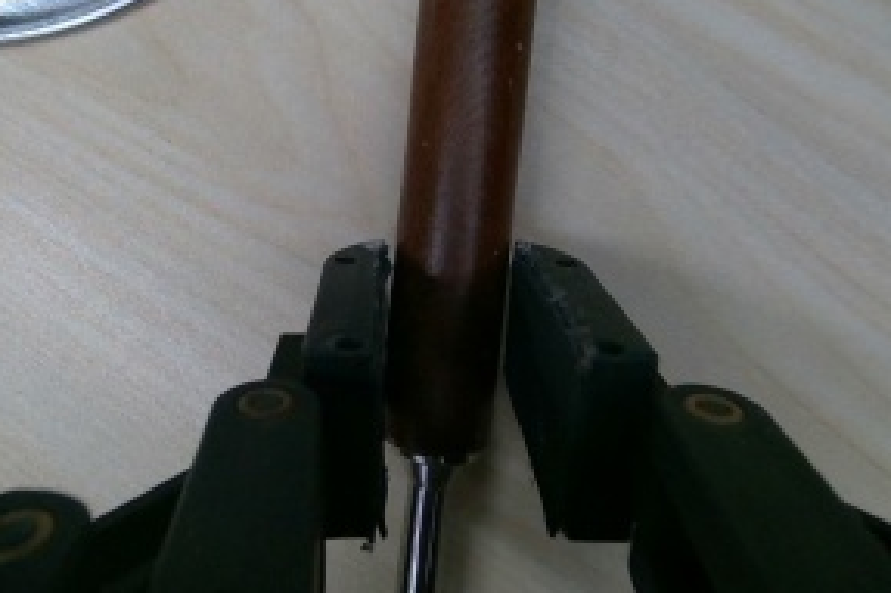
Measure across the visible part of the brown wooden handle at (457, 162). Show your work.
True size ≈ 1.4 cm
Edge pixels: (407, 157), (515, 168)
Apparent size = sqrt((515 - 407)^2 + (168 - 157)^2) = 109 px
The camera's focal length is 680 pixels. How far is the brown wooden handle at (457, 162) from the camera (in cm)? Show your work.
Depth = focal length * true size / apparent size = 680 * 1.4 / 109 = 8.7 cm
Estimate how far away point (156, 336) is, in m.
0.12
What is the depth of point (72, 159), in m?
0.12
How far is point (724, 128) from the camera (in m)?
0.11
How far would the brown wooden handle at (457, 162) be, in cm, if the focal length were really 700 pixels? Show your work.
Depth = focal length * true size / apparent size = 700 * 1.4 / 109 = 9.0 cm
